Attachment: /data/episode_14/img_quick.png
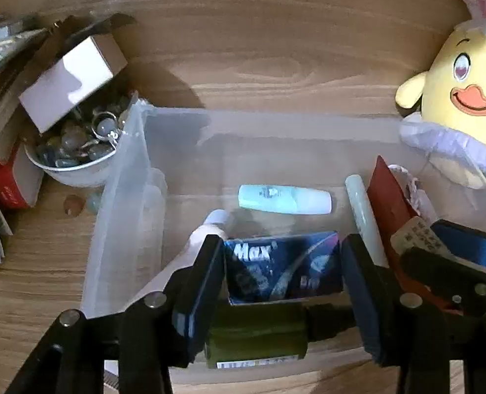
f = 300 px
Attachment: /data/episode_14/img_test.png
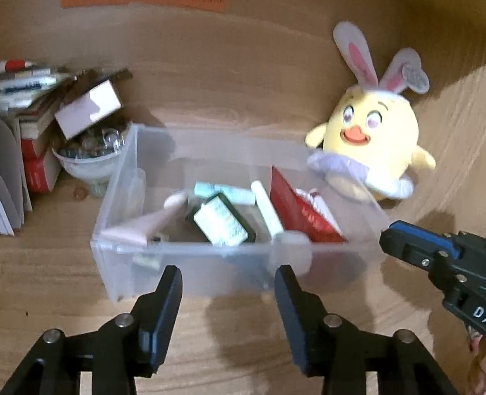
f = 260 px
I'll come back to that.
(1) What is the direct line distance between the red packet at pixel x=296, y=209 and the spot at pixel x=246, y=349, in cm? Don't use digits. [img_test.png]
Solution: Fourteen centimetres.
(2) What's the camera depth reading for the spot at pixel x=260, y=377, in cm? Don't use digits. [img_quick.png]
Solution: Sixteen centimetres.
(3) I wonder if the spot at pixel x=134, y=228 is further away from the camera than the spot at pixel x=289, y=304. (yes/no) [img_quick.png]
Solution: Yes.
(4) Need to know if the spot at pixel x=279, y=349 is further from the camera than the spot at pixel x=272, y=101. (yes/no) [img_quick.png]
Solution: No.
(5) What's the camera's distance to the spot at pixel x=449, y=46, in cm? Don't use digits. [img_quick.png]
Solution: Twenty-three centimetres.
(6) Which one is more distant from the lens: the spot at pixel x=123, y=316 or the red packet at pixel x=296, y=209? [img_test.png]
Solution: The red packet at pixel x=296, y=209.
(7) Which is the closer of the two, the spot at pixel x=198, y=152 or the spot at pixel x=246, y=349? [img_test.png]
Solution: The spot at pixel x=246, y=349.
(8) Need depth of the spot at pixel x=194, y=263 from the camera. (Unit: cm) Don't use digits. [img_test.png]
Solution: Sixteen centimetres.
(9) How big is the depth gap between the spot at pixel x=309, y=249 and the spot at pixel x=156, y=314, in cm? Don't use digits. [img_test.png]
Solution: Ten centimetres.
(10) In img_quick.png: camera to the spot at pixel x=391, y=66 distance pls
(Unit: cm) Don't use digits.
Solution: Twenty-nine centimetres.
